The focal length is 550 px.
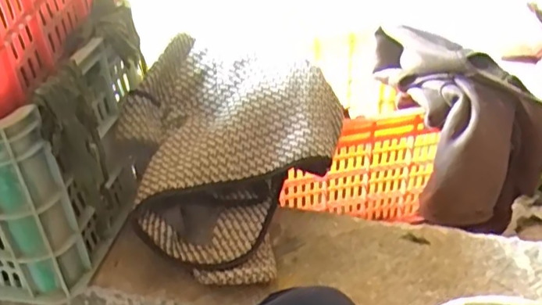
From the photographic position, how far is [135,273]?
2.338 ft

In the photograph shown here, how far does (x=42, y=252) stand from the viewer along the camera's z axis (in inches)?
24.85

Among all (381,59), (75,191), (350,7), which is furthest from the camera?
(350,7)

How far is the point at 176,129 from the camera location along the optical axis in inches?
29.10

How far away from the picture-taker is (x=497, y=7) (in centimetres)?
148.6

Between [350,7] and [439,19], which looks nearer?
[350,7]

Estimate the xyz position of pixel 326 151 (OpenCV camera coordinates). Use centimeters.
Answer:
(6.8, -0.1, 69.0)

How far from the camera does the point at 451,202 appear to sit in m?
0.822

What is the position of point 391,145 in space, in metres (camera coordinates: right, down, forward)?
(0.202, -0.012, 0.930)

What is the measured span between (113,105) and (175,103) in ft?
0.268

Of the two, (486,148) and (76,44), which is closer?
(76,44)

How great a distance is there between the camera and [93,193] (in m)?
0.682

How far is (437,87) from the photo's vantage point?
0.868 metres

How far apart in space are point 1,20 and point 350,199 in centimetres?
62.6

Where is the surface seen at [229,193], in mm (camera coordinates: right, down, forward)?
(-52, 51, 694)

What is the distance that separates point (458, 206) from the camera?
0.826 metres

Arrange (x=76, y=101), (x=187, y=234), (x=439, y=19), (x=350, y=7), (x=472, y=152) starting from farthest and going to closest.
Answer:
(x=439, y=19) → (x=350, y=7) → (x=472, y=152) → (x=187, y=234) → (x=76, y=101)

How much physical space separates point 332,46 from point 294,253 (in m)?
0.537

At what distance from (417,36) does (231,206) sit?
0.468 metres

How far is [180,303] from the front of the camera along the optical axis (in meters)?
0.693

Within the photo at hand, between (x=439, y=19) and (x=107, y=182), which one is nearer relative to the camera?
(x=107, y=182)

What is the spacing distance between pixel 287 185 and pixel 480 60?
376mm

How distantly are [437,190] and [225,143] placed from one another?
0.342 meters
